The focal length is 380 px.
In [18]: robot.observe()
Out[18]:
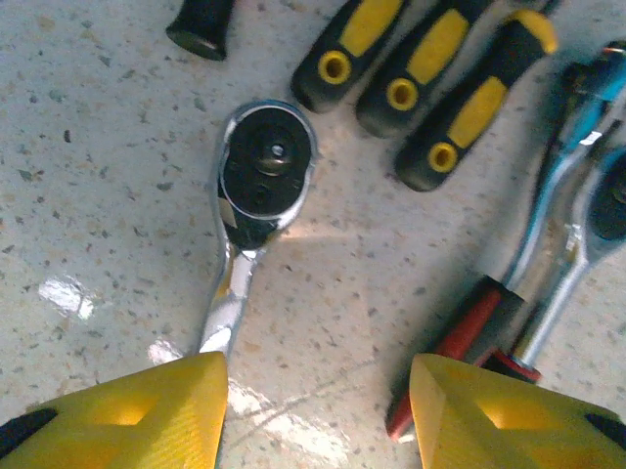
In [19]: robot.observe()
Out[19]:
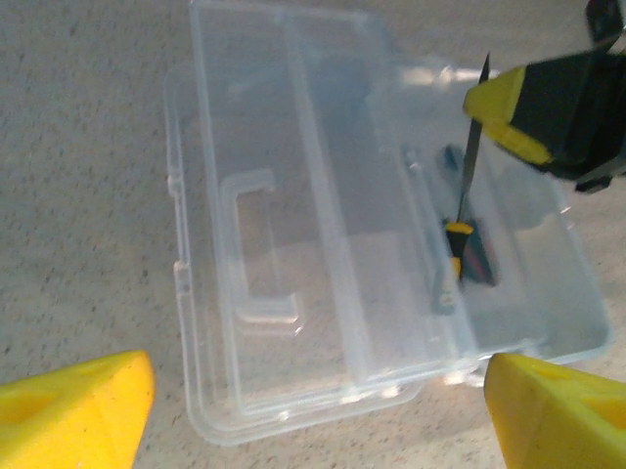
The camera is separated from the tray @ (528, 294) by 36.5 centimeters.
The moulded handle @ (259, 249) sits 31.2 centimeters from the camera.
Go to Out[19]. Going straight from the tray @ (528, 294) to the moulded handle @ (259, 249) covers 26.1 centimeters.
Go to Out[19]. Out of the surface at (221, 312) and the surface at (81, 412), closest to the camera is the surface at (81, 412).
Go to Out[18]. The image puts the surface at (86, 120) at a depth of 10.4 centimeters.
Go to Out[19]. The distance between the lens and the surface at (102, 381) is 7.4 centimeters.
